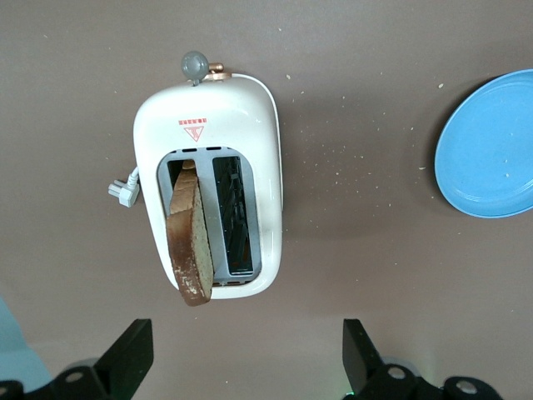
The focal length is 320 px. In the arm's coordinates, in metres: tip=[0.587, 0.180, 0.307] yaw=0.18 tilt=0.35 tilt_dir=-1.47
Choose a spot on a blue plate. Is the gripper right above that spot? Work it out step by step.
Blue plate: pixel (484, 157)
Spot straight below the gripper: (262, 200)
Error right in the image ~ 0.301 m
Error up in the image ~ -0.011 m, after correcting for the viewing angle (in raw pixels, the point is above the landing spot)
Image right, in the arm's axes = (cos(yaw), sin(yaw)) = (cos(0.18), sin(0.18)) = (0.984, 0.179)
Image up, in the arm's axes = (-sin(yaw), cos(yaw)) = (-0.179, 0.984)
Move = error right * image right + error up * image up = 0.301 * (0.984, 0.179) + (-0.011) * (-0.179, 0.984) = (0.298, 0.043) m
Target = tip + move = (0.587, 0.180) + (0.298, 0.043) = (0.885, 0.223) m
Length of the move = sqrt(0.298**2 + 0.043**2) = 0.301 m
Lined up (within 0.02 m)? 0.301 >= 0.02, so no
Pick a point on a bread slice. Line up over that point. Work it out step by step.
Bread slice: pixel (189, 252)
Spot straight below the gripper: (262, 200)
Error right in the image ~ -0.054 m
Error up in the image ~ -0.013 m
Image right, in the arm's axes = (cos(yaw), sin(yaw)) = (cos(0.18), sin(0.18)) = (0.984, 0.179)
Image up, in the arm's axes = (-sin(yaw), cos(yaw)) = (-0.179, 0.984)
Move = error right * image right + error up * image up = -0.054 * (0.984, 0.179) + (-0.013) * (-0.179, 0.984) = (-0.051, -0.022) m
Target = tip + move = (0.587, 0.180) + (-0.051, -0.022) = (0.536, 0.158) m
Length of the move = sqrt((-0.051)**2 + (-0.022)**2) = 0.056 m
Lined up to begin with (within 0.02 m)? 0.056 >= 0.02, so no
